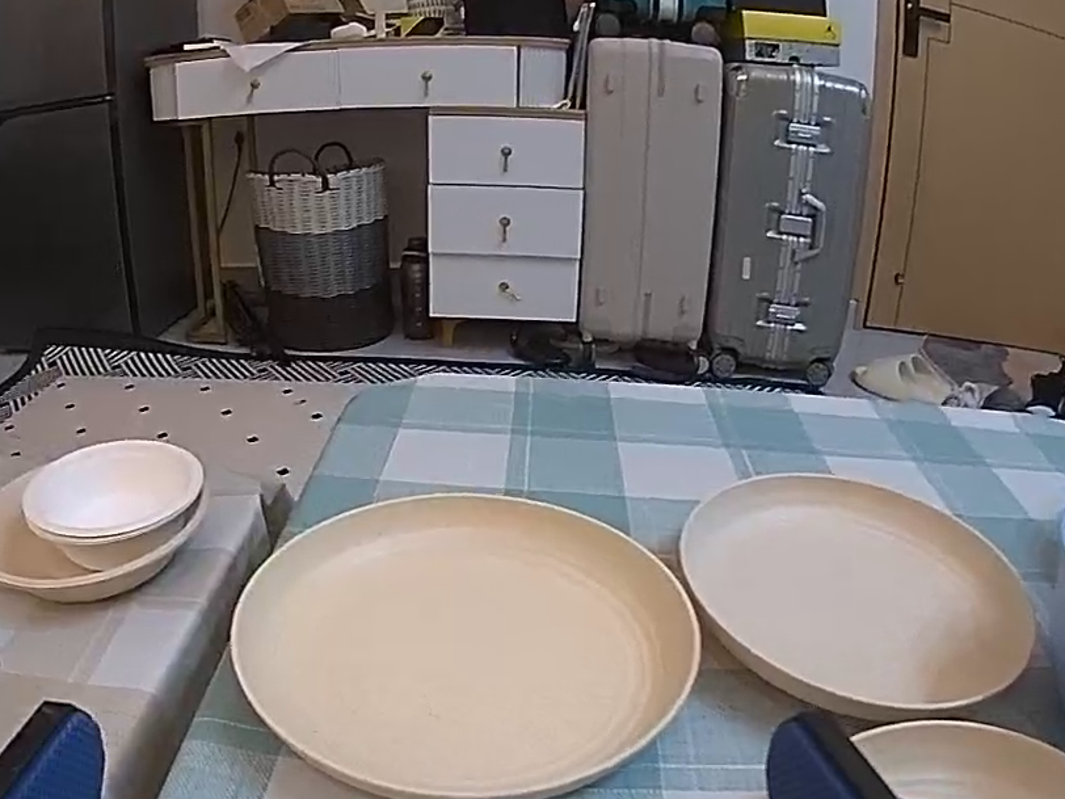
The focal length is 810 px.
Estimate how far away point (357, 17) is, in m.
2.130
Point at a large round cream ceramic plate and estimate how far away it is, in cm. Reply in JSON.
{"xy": [457, 652], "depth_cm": 44.3}
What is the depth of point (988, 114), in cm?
227.5
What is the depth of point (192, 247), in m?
2.666
